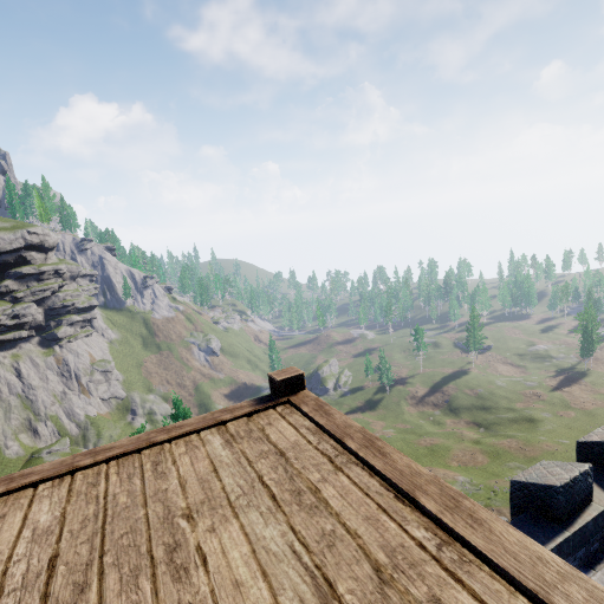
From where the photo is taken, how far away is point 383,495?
7.46 ft

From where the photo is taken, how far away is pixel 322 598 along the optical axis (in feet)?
5.49

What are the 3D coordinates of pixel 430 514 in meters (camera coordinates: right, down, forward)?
(0.70, 1.17, 2.02)

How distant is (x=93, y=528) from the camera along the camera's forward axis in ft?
7.73

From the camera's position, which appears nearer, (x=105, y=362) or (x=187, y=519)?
(x=187, y=519)

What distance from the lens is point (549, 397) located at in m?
71.9

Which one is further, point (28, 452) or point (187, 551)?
point (28, 452)

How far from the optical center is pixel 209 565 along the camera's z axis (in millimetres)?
1946

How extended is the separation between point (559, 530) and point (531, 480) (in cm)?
107

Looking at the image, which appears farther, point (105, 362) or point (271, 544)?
point (105, 362)

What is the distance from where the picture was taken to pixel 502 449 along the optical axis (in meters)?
57.0

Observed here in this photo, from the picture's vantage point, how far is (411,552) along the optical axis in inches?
72.6

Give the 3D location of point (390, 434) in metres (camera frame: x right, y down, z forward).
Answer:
(16.09, 24.10, 67.44)

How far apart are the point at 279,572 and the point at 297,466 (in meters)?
0.89

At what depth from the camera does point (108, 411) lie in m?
75.8

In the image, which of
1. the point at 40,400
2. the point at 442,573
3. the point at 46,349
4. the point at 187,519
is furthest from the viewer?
the point at 46,349

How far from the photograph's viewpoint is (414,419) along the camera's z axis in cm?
7580

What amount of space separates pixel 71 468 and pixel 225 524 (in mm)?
1602

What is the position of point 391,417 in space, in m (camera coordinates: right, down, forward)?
(18.35, 23.76, 75.96)

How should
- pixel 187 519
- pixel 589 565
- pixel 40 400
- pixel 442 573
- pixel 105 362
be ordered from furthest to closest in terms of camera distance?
pixel 105 362 → pixel 40 400 → pixel 589 565 → pixel 187 519 → pixel 442 573

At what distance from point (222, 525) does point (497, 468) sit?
61.7 meters

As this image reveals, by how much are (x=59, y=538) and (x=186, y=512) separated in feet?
2.53

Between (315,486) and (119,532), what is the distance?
1.22 metres
